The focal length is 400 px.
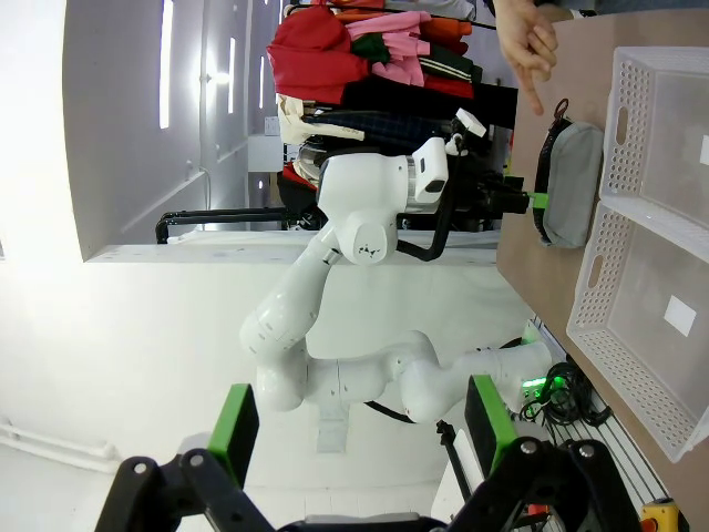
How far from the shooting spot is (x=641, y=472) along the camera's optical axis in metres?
0.543

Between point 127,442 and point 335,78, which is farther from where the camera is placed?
point 127,442

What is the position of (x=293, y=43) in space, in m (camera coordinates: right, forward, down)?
(-0.281, 1.583, -1.018)

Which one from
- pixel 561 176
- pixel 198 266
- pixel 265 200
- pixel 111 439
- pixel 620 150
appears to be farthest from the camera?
pixel 265 200

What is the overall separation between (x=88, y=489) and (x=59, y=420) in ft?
2.026

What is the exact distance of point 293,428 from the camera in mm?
2431

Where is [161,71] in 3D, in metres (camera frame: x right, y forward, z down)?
(-1.596, 2.743, -1.644)

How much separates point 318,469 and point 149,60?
3.284 metres

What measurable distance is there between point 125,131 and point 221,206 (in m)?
2.546

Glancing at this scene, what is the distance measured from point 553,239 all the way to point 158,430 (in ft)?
8.894

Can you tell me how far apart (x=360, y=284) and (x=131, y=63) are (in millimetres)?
2175

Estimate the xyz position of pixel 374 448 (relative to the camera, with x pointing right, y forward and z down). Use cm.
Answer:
(12.7, 255.3, 119.1)

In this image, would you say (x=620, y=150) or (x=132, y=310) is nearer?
(x=620, y=150)

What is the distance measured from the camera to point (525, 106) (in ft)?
2.551

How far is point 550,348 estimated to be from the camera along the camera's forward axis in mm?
924

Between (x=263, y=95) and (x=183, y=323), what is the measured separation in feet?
16.385

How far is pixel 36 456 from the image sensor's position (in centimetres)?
249.4

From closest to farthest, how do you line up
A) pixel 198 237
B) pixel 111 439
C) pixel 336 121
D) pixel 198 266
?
pixel 336 121 → pixel 198 266 → pixel 198 237 → pixel 111 439

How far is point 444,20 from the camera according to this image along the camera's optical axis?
158.1 centimetres

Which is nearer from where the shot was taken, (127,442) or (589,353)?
(589,353)

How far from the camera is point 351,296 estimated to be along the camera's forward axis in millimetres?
1990

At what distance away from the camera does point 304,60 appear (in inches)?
62.91

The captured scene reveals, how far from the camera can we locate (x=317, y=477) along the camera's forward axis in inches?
105.56
